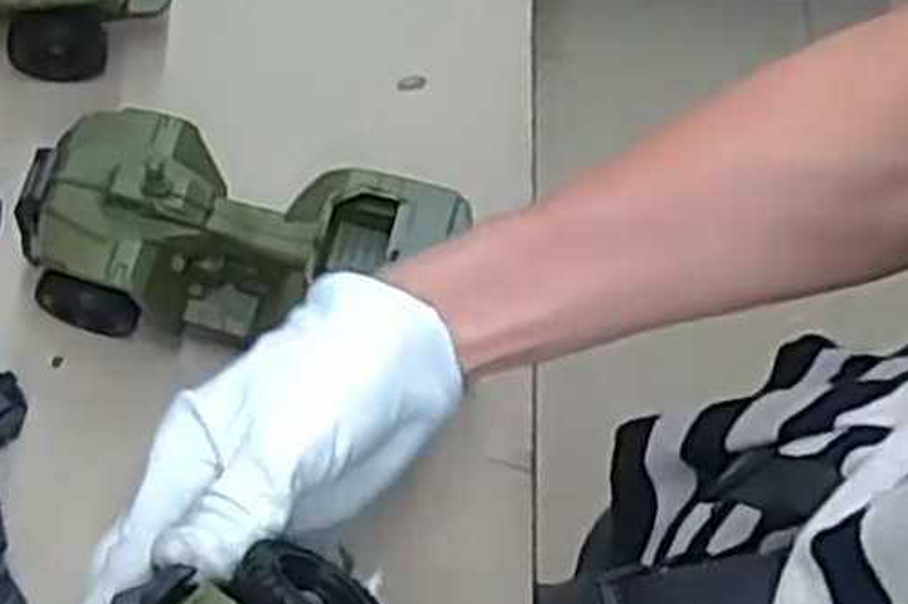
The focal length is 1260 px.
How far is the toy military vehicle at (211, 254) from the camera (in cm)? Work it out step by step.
Edges: (36, 151), (417, 251)
Real size ≈ 16.6 cm
Size in the image = √((417 − 36)² + (251 − 151)²) = 394 px
Distance = focal length × real size ÷ size in the image = 1260 × 16.6 ÷ 394 = 53.1 cm
